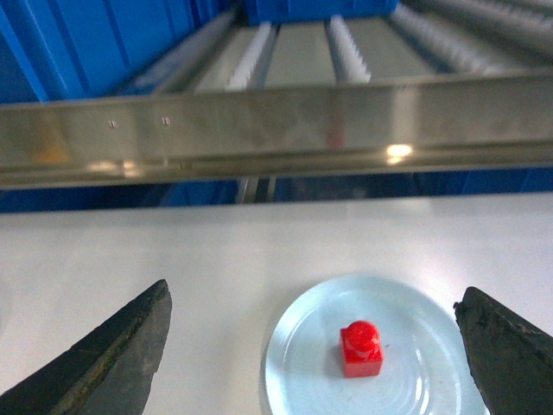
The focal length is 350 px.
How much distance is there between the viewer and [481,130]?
0.343 meters

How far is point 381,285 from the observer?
354 millimetres

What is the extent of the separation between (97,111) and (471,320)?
14.15 inches

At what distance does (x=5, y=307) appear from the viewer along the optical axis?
384mm

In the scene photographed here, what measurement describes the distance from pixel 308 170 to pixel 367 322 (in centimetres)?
17.3

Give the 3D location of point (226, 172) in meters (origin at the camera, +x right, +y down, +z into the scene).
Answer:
(-0.063, -0.046, 0.384)

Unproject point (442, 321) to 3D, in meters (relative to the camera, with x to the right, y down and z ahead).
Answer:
(0.149, 0.100, 0.322)

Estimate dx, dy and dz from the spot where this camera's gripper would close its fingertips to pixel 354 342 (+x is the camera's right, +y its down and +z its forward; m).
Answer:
(0.047, 0.079, 0.171)

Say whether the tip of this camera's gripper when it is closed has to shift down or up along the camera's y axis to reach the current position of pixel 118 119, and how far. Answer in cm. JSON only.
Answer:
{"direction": "up", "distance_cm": 11.7}

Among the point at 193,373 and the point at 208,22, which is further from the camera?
the point at 208,22

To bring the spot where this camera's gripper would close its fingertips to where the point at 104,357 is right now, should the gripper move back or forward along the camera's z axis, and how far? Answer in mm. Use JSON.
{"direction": "back", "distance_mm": 33}

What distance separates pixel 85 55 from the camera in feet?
1.186

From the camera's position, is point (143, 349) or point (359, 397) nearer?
point (143, 349)

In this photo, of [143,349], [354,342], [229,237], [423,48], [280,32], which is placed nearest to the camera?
[143,349]

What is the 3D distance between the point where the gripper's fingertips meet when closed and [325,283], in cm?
26.5

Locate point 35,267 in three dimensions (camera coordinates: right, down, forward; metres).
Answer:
(-0.302, 0.065, 0.418)

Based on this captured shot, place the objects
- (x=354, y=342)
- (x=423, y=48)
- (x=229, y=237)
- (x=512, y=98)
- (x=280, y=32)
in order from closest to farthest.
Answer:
(x=354, y=342) < (x=512, y=98) < (x=229, y=237) < (x=423, y=48) < (x=280, y=32)

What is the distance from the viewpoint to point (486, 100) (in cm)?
31.8

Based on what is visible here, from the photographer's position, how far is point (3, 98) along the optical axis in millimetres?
337

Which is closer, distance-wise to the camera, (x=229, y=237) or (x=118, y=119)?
(x=118, y=119)

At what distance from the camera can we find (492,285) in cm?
35.6

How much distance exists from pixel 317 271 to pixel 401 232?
11.4 cm

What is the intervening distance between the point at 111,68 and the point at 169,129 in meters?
0.142

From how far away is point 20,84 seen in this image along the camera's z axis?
32.5 centimetres

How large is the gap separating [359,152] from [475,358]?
29.5 centimetres

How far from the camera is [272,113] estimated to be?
0.330 meters

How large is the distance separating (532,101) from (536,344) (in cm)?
32.9
